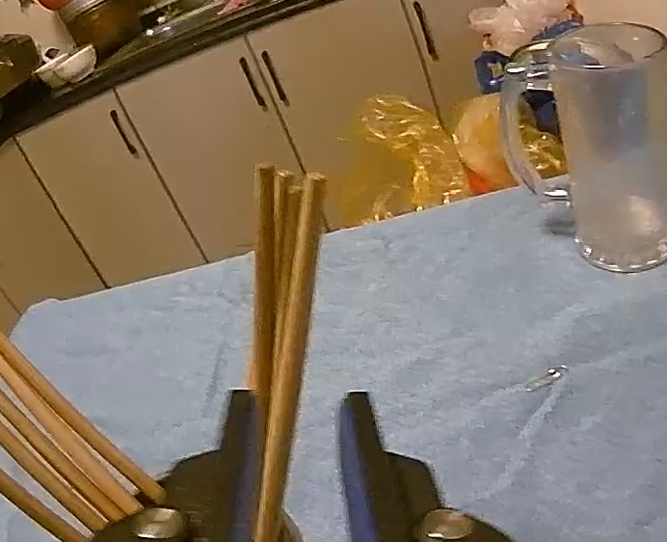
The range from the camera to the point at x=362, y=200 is 31.4 in.
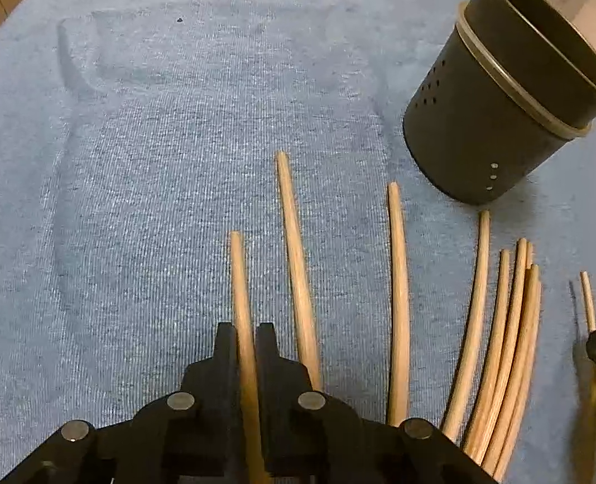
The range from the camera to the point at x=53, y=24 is 7.1 in.
